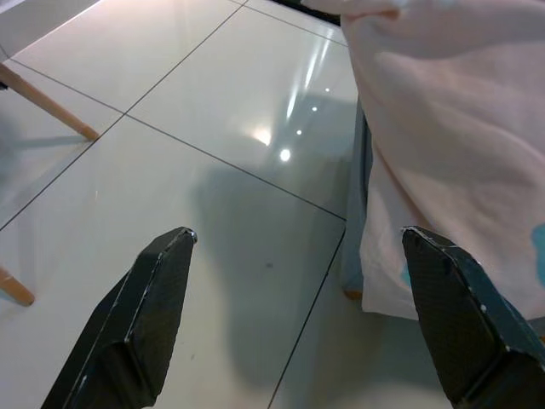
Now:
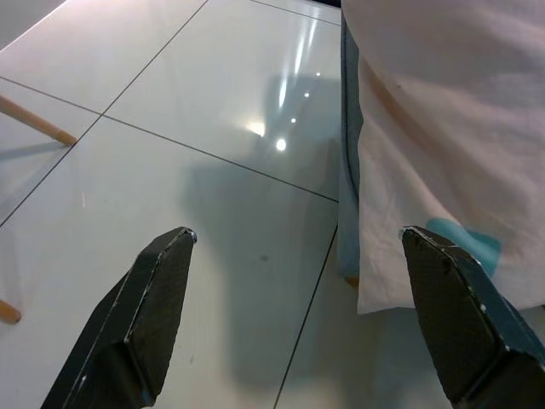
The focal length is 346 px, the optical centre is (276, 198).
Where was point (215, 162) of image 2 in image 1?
[227, 169]
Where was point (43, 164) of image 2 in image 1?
[65, 156]
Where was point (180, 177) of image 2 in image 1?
[193, 180]
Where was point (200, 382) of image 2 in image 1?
[197, 376]
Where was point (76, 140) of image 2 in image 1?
[98, 135]
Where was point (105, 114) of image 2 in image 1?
[127, 113]
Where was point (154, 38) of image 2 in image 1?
[179, 45]
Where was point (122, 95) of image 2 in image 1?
[144, 96]
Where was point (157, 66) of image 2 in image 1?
[180, 72]
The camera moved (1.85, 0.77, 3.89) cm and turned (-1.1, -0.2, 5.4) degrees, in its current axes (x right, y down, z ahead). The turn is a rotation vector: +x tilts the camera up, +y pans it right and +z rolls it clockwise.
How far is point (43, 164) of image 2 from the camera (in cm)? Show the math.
Match in image 1: (65, 156)
Lens distortion: small
Without the rotation = (65, 156) rotated by (1.1, 0.2, -5.4) degrees = (63, 169)
Shift in x = 63 - 43 = 20 px
Pixels from centre = 63 - 276 = -213 px
Depth = (focal length * move right - pixels from centre * move ahead) / shift = (346 * 1.85 - (-213) * 3.89) / 20 = (640.1 - (-828.57)) / 20 = 1468.67 / 20 = 73.4 cm
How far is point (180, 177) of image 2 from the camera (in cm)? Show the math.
Match in image 1: (193, 180)
Lens distortion: small
Without the rotation = (193, 180) rotated by (1.1, 0.2, -5.4) degrees = (193, 181)
Shift in x = 193 - 180 = 13 px
Pixels from centre = 193 - 276 = -83 px
Depth = (focal length * move right - pixels from centre * move ahead) / shift = (346 * 1.85 - (-83) * 3.89) / 13 = (640.1 - (-322.87)) / 13 = 962.97 / 13 = 74.1 cm
